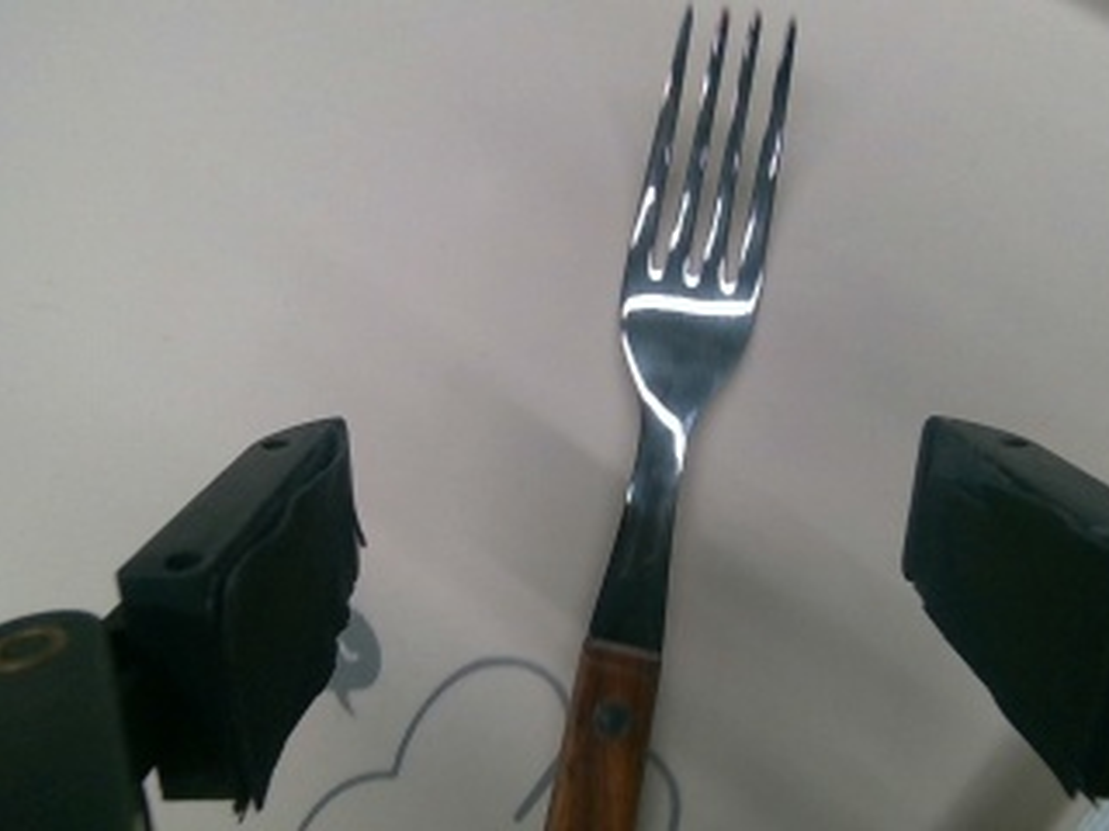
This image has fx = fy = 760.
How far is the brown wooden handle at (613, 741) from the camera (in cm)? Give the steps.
Physical span ~ 1.4 cm
Opposite edges: (565, 734), (647, 747)
Span in the image = sqrt((647 - 565)**2 + (747 - 734)**2) = 83 px
Distance = focal length * physical span / span in the image = 760 * 1.4 / 83 = 12.8 cm
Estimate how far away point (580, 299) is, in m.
0.14
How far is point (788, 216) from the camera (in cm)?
14.1
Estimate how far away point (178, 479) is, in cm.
14.7
